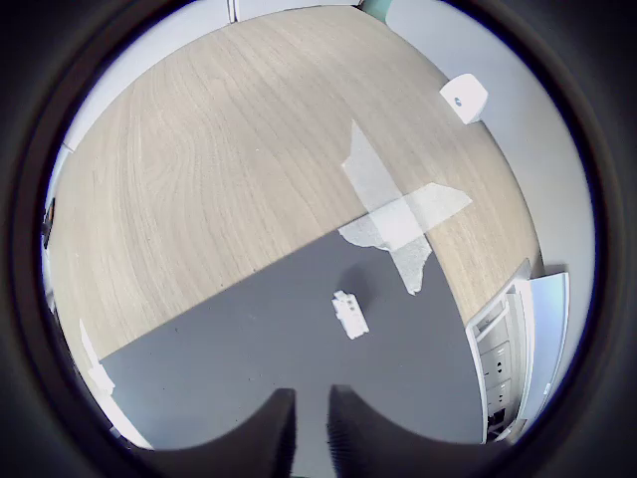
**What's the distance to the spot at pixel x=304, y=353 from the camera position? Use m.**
0.18 m

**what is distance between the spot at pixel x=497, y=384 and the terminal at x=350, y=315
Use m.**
0.23 m

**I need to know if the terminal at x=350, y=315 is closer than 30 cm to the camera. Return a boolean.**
true

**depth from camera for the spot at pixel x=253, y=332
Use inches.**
7 in

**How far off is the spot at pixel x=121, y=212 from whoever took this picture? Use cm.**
18 cm

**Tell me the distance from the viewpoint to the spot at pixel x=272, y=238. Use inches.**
7 in

